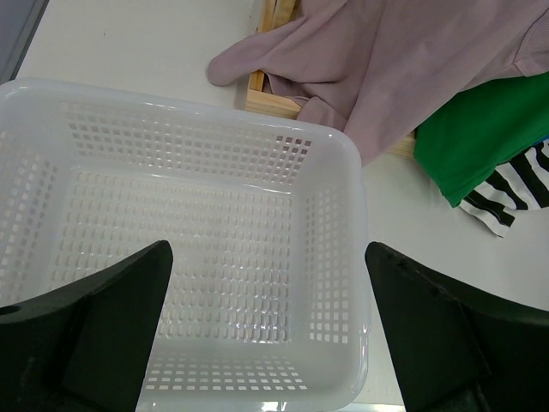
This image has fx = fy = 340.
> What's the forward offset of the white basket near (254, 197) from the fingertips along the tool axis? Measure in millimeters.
About 199 mm
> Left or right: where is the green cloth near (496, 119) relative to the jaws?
Right
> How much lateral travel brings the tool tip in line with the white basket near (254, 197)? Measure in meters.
0.026 m to the left
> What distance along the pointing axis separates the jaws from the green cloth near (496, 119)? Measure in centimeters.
About 22.9 cm
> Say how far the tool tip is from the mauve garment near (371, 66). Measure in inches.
About 11.0 in
